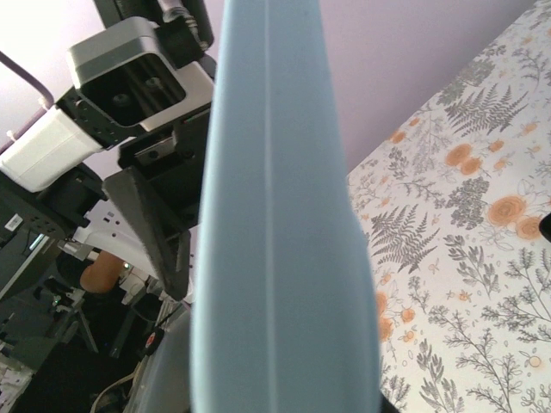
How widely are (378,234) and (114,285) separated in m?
1.42

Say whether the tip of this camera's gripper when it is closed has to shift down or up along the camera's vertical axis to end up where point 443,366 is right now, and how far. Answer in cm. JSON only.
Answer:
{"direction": "down", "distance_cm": 12.4}

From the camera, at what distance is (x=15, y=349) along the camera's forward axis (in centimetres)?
282.2

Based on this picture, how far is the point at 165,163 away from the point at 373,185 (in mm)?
494

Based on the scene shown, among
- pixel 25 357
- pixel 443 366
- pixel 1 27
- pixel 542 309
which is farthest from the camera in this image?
pixel 25 357

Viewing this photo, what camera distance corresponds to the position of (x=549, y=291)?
31.9cm

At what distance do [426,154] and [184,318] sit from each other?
73.1 cm

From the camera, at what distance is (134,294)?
5.056 ft

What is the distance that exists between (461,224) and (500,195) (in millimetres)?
56

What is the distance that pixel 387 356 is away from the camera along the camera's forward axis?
0.42 metres

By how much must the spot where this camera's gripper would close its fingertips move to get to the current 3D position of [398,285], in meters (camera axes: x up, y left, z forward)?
(-0.066, -0.153, 0.374)

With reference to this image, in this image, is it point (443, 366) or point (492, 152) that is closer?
point (443, 366)

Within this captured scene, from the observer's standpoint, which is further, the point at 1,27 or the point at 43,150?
the point at 1,27

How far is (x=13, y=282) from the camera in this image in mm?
998

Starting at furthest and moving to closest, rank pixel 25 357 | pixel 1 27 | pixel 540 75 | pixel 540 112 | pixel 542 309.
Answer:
pixel 25 357, pixel 1 27, pixel 540 75, pixel 540 112, pixel 542 309

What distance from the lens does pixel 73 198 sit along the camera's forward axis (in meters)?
0.49

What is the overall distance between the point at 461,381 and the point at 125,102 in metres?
0.36

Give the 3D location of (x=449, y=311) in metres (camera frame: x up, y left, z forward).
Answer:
(-0.112, -0.187, 0.387)

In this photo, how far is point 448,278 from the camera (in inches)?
16.23

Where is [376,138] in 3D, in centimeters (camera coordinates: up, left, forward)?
(14.5, -21.9, 79.0)

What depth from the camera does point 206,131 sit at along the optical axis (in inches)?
8.70

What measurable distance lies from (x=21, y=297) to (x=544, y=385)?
421.9 centimetres

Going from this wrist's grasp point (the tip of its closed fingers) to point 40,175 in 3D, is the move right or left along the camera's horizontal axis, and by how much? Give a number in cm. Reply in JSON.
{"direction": "left", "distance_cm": 26.6}

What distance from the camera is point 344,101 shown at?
2.466 feet

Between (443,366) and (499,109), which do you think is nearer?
(443,366)

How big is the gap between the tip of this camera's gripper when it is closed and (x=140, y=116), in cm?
15.8

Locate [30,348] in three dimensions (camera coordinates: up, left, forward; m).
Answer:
(-1.088, 1.879, 2.871)
